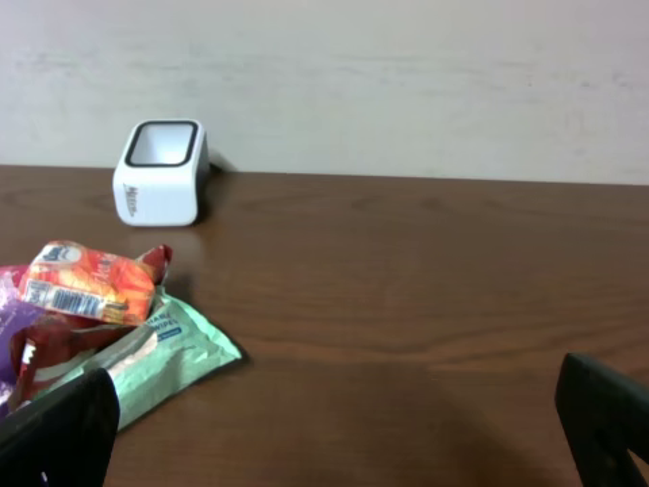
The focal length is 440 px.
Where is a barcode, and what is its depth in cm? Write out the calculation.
Location: (79, 303)
Edges: (53, 298), (98, 308)
Span in the image = √((98 - 53)² + (308 - 298)²) = 46 px
True span ≈ 2.6 cm
Depth = focal length × true span / span in the image = 440 × 2.6 / 46 = 24.9 cm
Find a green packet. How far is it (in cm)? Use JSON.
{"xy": [175, 349], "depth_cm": 27.5}
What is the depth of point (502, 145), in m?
0.57
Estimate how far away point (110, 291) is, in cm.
26.7
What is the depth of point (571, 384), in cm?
8.9
